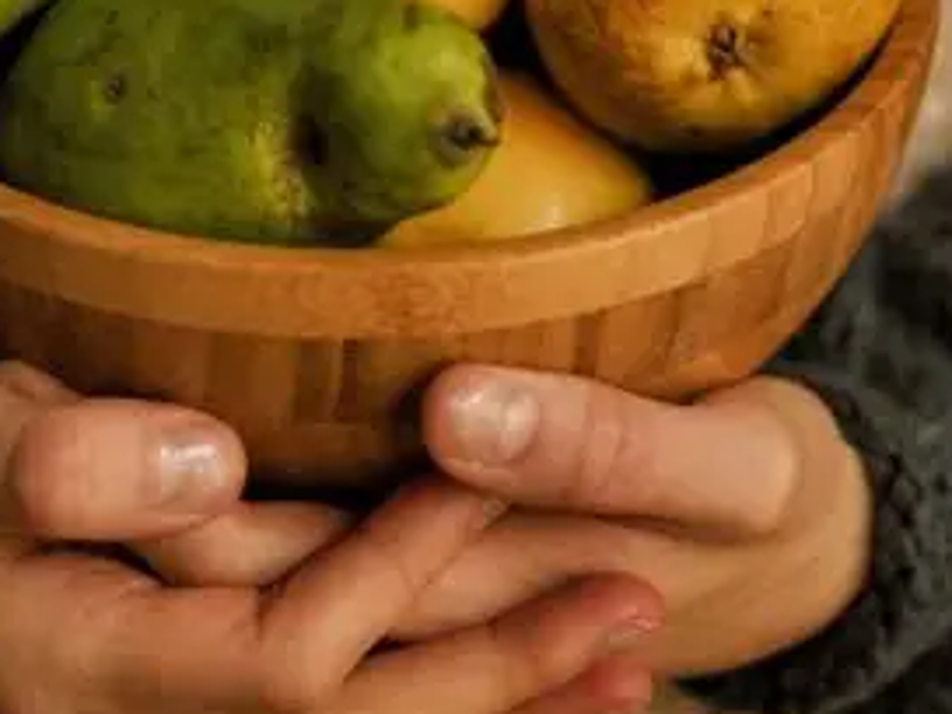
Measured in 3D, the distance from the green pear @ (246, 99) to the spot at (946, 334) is 24.5 centimeters.
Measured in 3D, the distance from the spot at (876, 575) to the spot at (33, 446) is 21.2 centimeters.
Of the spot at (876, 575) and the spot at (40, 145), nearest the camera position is the spot at (40, 145).
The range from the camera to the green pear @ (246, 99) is 69.3 centimeters.
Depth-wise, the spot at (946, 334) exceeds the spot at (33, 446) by 17.6 centimeters.
